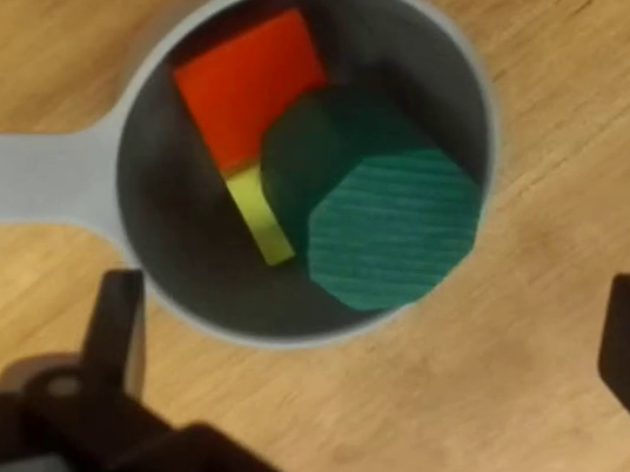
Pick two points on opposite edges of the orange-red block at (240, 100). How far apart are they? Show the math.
Actual size ≈ 3.2 cm
Endpoints: (196, 124), (320, 59)
Apparent size = √((320 - 196)² + (124 - 59)²) = 140 px
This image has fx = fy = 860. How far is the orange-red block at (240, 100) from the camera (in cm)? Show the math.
Depth = focal length × actual size / apparent size = 860 × 3.2 / 140 = 19.7 cm
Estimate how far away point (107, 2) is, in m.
0.219
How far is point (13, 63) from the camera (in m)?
0.221
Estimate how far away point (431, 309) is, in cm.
27.2
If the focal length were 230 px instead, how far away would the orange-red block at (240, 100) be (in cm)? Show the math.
Depth = focal length × actual size / apparent size = 230 × 3.2 / 140 = 5.3 cm
